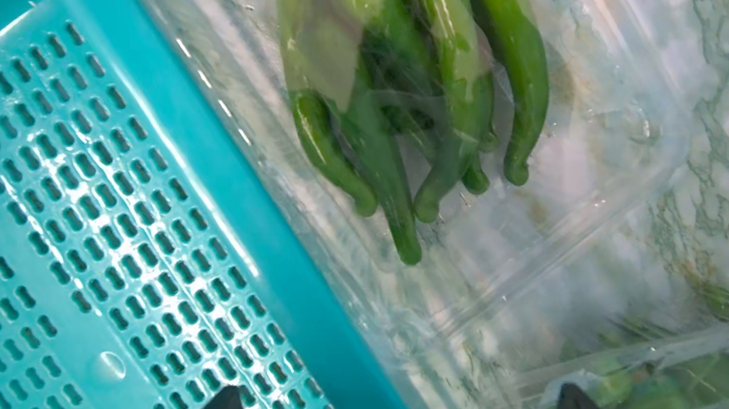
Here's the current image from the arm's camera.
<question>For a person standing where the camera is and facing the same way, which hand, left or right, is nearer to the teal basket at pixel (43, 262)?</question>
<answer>left</answer>
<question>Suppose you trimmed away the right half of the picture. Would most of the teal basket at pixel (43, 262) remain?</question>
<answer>yes</answer>
